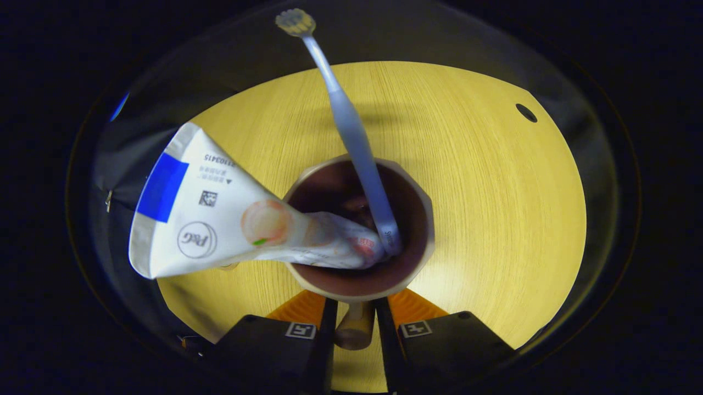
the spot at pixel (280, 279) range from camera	7 in
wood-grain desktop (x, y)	(494, 192)
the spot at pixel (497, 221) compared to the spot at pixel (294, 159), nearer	The spot at pixel (497, 221)
